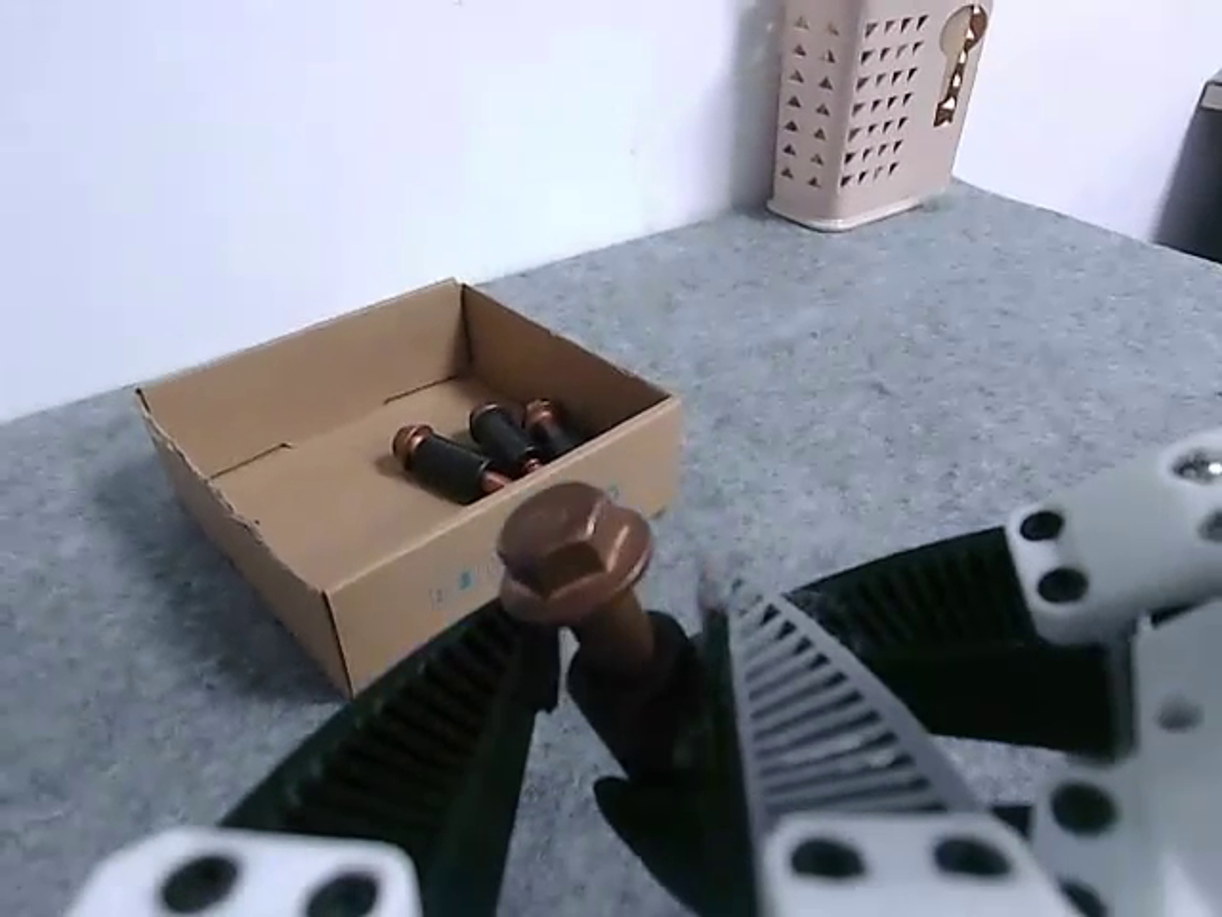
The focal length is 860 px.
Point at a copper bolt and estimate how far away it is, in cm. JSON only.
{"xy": [575, 553], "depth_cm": 10.1}
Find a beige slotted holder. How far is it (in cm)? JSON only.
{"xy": [875, 71], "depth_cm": 55.0}
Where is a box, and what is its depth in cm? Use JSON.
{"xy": [270, 434], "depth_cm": 37.9}
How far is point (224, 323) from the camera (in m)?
0.457
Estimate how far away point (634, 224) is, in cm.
59.3
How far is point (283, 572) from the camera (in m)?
0.263
